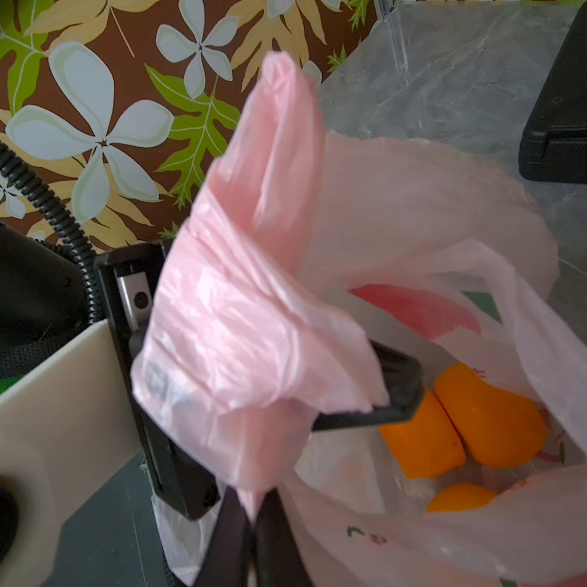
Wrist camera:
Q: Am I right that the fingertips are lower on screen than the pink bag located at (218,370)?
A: Yes.
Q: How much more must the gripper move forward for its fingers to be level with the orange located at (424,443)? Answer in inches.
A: Approximately 4.6 in.
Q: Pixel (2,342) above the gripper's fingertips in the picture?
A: Yes.
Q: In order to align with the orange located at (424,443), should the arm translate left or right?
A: Easy: right.
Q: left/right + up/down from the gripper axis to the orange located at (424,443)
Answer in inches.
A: Move the gripper 5.3 in to the right and 4.8 in down.
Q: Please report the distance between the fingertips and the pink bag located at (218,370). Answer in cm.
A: I'd put it at 4.2 cm.
